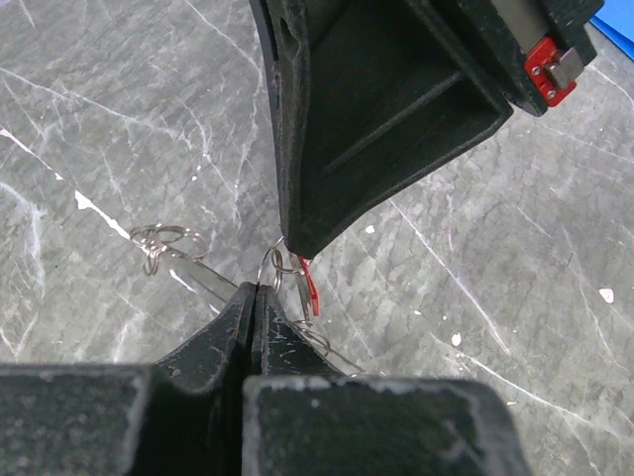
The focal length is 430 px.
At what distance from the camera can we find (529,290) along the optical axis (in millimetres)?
301

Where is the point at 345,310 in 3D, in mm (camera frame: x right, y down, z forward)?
(18, 49, 291)

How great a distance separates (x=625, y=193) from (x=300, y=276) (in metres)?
0.249

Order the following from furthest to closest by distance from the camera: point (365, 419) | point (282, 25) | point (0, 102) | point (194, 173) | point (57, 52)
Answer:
point (57, 52) > point (0, 102) > point (194, 173) > point (282, 25) > point (365, 419)

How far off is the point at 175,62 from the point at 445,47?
0.363 meters

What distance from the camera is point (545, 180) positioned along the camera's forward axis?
342 millimetres

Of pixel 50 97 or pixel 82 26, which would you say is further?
pixel 82 26

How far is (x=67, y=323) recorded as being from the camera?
28.3cm

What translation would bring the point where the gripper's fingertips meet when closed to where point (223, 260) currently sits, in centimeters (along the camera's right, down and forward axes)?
(-4.8, -0.2, 15.9)

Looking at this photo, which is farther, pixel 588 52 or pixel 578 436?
pixel 578 436

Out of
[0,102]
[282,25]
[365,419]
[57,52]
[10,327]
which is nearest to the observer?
[365,419]

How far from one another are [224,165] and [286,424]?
1.088 feet

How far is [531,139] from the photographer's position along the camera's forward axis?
14.19 inches

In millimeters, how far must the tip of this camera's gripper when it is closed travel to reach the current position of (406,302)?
170

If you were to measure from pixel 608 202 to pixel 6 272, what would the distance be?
45.2 centimetres

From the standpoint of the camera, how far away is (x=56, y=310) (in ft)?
0.941

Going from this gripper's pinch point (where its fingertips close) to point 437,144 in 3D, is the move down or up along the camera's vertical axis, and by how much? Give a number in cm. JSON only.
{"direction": "up", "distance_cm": 4.6}

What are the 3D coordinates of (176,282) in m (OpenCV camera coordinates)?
(-0.101, 0.032, 0.299)

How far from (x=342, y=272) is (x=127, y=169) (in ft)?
0.649

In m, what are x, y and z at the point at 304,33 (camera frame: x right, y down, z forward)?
(-0.003, -0.045, 0.094)

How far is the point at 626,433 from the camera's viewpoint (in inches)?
10.29

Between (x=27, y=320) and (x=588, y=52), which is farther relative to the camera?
(x=27, y=320)

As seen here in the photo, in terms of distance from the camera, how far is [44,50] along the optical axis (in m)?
0.411

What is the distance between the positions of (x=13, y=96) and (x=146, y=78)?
5.11 inches

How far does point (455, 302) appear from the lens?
0.970 ft

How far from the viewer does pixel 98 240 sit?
313mm

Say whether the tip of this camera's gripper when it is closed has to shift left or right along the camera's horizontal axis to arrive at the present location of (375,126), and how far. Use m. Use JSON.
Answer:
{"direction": "right", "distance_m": 0.037}
